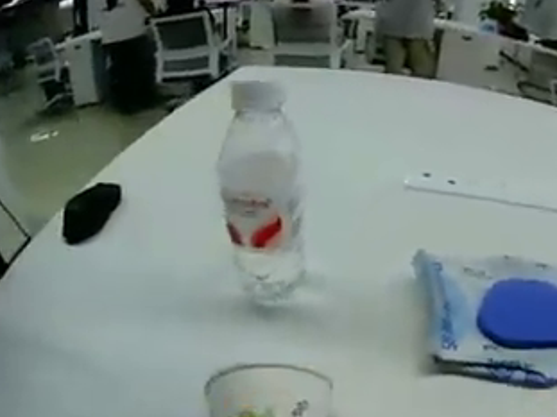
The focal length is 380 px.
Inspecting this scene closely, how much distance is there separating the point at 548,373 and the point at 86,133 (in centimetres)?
353.5

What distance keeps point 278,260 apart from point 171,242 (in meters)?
0.17

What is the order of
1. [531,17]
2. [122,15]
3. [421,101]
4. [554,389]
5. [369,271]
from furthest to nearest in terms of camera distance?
[531,17], [122,15], [421,101], [369,271], [554,389]

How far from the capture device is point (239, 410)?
171 millimetres

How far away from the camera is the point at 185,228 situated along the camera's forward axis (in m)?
0.41

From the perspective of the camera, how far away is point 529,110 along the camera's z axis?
77.0cm

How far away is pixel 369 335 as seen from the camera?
0.888 ft

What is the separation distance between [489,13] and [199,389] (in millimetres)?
3865

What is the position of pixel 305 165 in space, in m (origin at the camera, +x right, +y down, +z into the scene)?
(0.035, -0.057, 0.506)

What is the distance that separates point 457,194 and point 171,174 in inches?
15.03

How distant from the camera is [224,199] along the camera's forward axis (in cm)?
25.3

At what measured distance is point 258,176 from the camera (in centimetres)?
23.7

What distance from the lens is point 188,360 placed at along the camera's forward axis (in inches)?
10.50

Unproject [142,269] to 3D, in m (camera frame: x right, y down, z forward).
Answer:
(-0.138, 0.054, 0.358)

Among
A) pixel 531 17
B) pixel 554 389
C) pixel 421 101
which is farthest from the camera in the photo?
pixel 531 17

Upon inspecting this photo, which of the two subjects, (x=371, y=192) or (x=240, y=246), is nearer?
(x=240, y=246)

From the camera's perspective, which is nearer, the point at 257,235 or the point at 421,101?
the point at 257,235

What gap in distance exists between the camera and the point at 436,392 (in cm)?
22.1

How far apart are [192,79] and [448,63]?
2.02 metres

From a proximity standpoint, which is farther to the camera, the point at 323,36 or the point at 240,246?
the point at 323,36

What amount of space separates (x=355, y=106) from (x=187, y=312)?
543mm

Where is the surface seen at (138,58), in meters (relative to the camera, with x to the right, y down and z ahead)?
(-1.232, -1.255, 2.855)

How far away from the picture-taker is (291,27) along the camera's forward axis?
2240mm
